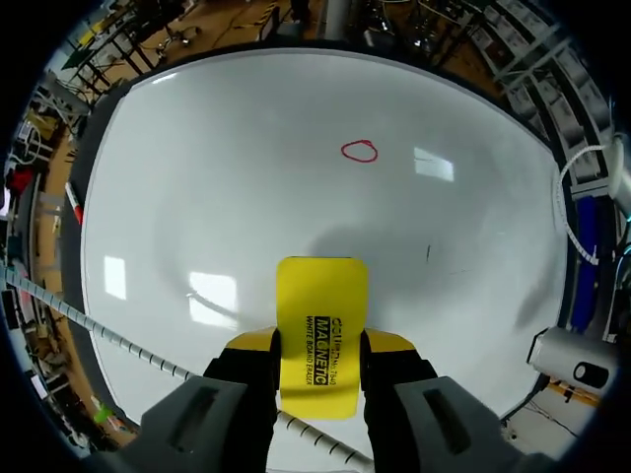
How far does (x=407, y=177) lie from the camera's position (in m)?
0.174

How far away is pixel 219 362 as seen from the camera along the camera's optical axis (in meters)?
0.072

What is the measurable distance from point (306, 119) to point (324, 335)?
0.178 m

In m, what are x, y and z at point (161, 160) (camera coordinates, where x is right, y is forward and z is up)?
(-0.170, 0.161, 0.087)

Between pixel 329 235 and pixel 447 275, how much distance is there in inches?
4.76

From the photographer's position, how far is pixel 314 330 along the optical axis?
10.5cm

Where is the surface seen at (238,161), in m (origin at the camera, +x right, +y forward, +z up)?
(-0.074, 0.166, 0.071)

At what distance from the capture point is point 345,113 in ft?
0.568

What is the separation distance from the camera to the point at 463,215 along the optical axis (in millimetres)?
176

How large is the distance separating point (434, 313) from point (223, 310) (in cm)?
19.5

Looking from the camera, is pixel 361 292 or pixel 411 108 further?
pixel 411 108

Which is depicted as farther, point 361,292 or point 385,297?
point 385,297

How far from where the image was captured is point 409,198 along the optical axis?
0.567 feet

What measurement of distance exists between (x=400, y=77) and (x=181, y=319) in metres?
0.358

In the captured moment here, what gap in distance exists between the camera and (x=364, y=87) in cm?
17.6

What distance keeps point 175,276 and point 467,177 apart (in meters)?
0.314

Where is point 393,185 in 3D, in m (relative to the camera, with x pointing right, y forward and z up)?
(0.065, 0.172, 0.049)

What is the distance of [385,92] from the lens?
0.177 metres

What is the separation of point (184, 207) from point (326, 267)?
0.480 ft

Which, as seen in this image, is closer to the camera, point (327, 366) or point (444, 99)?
point (327, 366)

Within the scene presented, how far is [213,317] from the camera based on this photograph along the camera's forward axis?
0.159m
